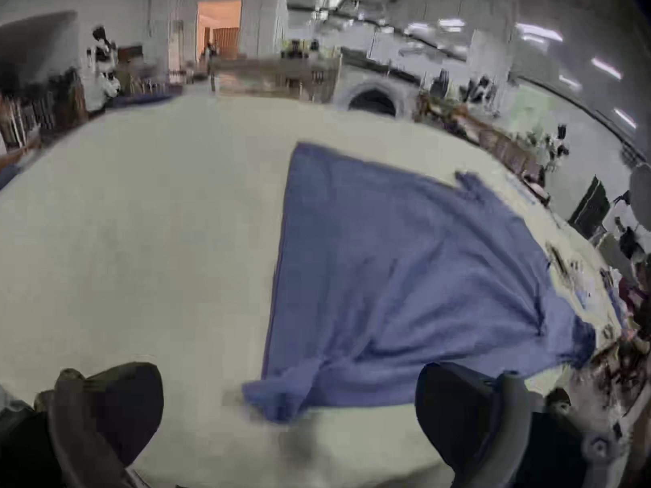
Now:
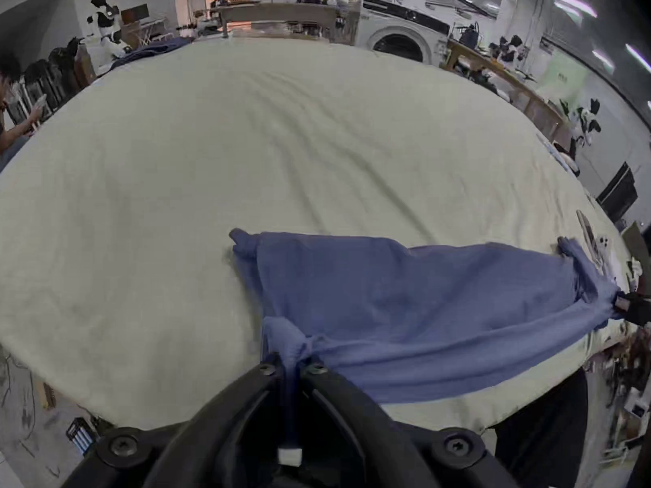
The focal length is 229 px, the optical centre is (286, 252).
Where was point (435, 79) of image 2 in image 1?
[407, 134]
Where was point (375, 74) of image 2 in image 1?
[352, 137]
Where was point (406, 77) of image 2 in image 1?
[381, 136]
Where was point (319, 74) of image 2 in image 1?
[301, 140]
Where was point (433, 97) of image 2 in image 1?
[405, 156]
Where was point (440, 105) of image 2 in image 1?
[411, 164]
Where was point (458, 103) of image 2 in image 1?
[428, 159]
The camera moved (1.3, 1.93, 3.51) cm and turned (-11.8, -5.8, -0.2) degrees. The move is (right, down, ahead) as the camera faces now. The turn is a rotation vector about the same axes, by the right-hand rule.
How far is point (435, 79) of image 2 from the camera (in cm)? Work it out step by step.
In image 1: (407, 134)
Lens distortion: too large to triangulate
Depth by eye ≈ 51.5 cm
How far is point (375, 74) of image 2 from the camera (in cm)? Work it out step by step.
In image 1: (352, 137)
Lens distortion: too large to triangulate
Depth by eye ≈ 42.6 cm
